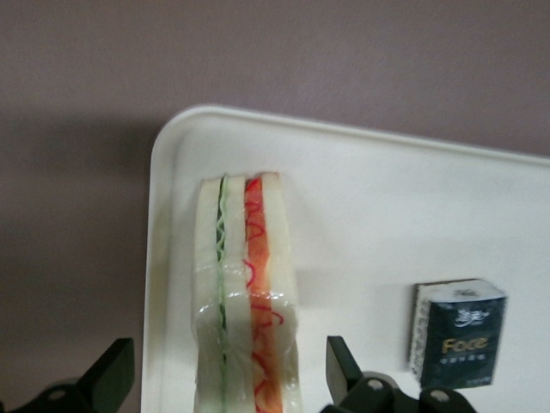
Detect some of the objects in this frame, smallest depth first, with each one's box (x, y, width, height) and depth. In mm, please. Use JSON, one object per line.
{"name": "wrapped sandwich", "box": [192, 173, 110, 240], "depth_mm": 140}
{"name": "small black box", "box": [410, 280, 96, 108], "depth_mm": 208}
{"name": "white tray", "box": [142, 107, 408, 306], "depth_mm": 217}

